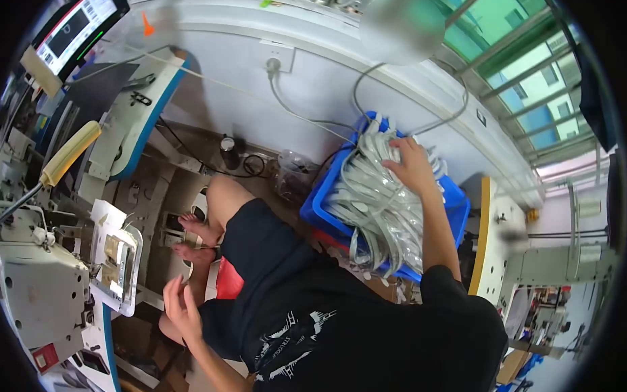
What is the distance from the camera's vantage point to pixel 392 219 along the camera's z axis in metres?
0.503

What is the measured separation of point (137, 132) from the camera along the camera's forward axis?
357 mm

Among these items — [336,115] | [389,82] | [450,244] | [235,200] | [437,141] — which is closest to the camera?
[450,244]

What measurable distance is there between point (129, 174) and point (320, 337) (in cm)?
54.6

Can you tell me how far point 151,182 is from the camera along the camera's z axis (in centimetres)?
91.2

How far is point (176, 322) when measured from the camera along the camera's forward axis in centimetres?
30.1

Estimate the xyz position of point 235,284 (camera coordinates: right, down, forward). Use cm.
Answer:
(-23.3, 26.4, 55.9)

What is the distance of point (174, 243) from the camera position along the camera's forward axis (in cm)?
92.0

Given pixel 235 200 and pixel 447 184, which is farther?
pixel 447 184

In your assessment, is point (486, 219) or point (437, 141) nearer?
point (486, 219)

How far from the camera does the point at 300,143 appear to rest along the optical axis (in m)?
0.970

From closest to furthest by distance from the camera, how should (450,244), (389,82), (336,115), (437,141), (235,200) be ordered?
(450,244)
(389,82)
(235,200)
(336,115)
(437,141)

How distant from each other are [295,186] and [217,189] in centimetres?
56.1

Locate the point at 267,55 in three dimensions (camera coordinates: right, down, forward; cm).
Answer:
(-10.9, -34.5, 42.1)

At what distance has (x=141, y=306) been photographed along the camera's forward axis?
0.701 metres

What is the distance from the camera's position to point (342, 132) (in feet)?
2.468

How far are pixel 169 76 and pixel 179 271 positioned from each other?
0.954 meters

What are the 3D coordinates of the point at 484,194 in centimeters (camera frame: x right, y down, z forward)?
(63.3, -0.9, 58.1)

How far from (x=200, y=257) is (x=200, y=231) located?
0.130 m

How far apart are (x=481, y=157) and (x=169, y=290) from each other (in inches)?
50.84

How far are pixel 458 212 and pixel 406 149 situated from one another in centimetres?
41.5

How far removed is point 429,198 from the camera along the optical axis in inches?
14.74
